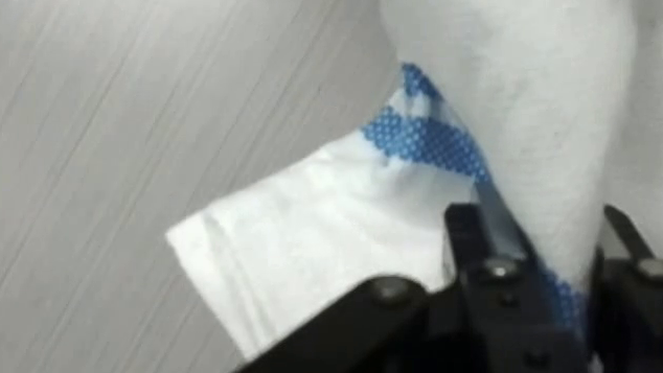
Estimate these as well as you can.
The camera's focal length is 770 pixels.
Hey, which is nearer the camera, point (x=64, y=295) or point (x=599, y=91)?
Point (x=599, y=91).
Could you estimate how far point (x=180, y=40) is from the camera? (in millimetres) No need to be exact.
319 millimeters.
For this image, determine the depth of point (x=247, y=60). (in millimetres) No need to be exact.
316 millimeters.
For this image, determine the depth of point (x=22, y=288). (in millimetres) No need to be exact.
343 millimeters.
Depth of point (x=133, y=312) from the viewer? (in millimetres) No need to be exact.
339 millimeters.
